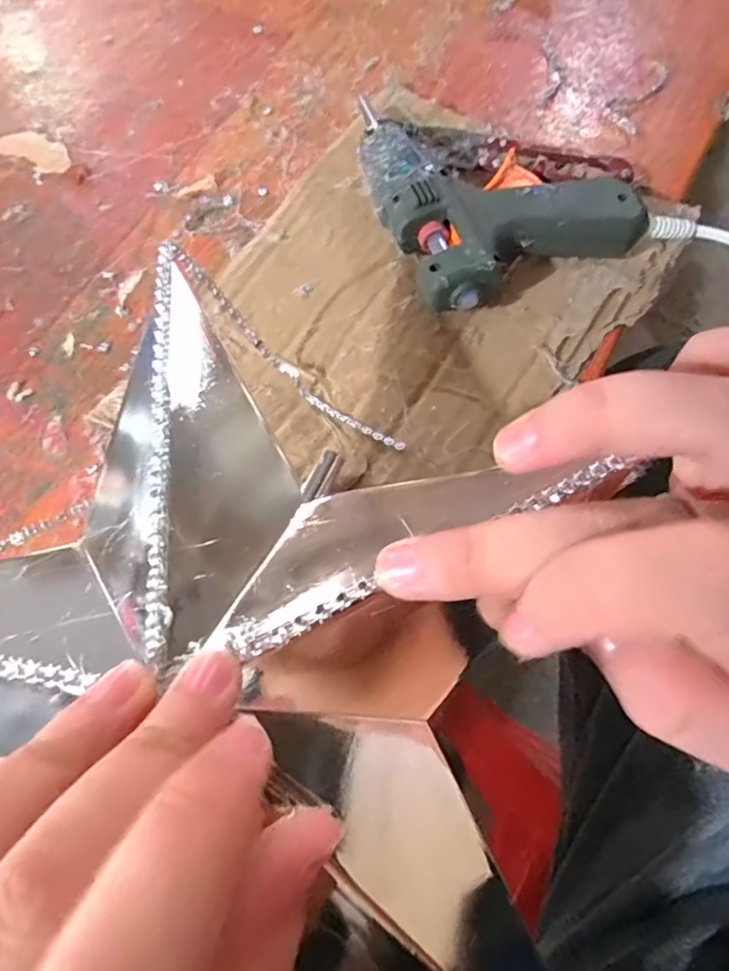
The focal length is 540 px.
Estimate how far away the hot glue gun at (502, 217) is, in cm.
26.4
